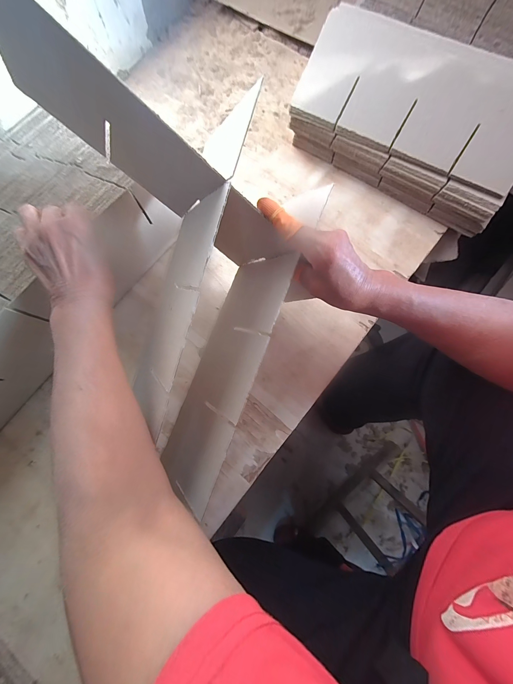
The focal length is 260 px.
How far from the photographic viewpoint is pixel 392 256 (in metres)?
0.441

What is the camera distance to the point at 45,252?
243 mm

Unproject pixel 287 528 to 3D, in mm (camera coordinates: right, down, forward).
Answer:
(78, 469, 643)

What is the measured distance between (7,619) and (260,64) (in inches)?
40.64

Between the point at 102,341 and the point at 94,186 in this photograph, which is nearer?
the point at 102,341

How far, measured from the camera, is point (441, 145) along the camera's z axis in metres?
0.394

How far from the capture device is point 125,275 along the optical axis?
431 mm

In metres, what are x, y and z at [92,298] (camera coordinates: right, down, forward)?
(-0.160, -0.042, 0.251)

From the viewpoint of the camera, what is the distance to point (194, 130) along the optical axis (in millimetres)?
526

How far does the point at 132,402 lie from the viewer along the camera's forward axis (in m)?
0.216

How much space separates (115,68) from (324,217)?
56.4 centimetres

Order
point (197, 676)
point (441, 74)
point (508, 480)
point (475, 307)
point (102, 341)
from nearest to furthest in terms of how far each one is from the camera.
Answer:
point (197, 676) < point (102, 341) < point (475, 307) < point (508, 480) < point (441, 74)

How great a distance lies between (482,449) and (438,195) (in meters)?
0.387

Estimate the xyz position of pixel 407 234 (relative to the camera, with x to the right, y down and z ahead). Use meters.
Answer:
(0.266, -0.189, 0.450)

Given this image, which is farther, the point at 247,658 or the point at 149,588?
the point at 149,588

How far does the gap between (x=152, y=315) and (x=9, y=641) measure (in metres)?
0.457

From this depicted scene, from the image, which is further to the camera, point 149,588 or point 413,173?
point 413,173

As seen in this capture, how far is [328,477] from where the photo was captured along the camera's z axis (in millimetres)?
680

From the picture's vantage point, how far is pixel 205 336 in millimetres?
423

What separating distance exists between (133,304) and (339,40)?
533mm

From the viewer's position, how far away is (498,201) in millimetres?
392

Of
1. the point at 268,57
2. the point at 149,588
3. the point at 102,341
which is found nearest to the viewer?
the point at 149,588

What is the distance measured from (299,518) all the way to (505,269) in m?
0.776
